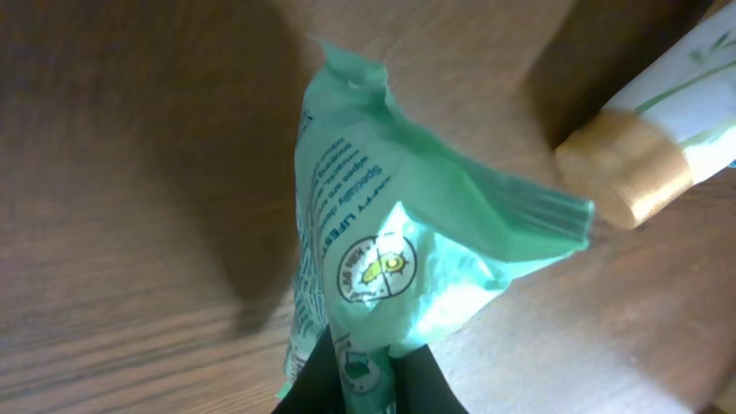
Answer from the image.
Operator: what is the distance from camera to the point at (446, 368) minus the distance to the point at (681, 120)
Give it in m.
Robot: About 0.079 m
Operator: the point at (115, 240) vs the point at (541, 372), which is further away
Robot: The point at (541, 372)
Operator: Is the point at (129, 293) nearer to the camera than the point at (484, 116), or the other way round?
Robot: The point at (129, 293)
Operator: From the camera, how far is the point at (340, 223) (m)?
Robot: About 0.067 m
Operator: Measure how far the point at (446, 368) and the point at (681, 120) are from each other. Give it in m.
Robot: About 0.168 m
